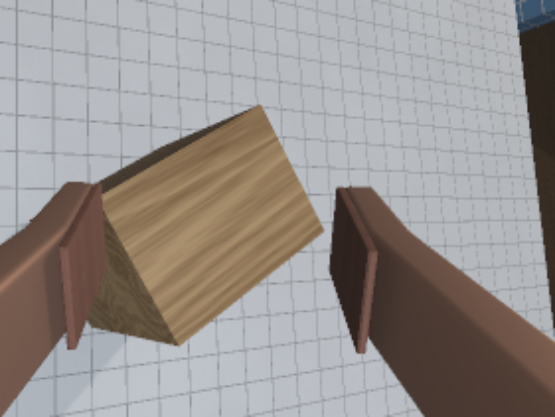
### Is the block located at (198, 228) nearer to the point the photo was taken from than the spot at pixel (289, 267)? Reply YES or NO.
YES

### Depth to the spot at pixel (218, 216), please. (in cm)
About 16.1 cm

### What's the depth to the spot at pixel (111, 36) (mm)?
About 219 mm

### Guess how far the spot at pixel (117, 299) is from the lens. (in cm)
About 16.8 cm

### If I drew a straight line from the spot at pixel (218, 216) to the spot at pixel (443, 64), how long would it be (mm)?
About 220 mm

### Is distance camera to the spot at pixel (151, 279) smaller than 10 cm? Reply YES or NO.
NO

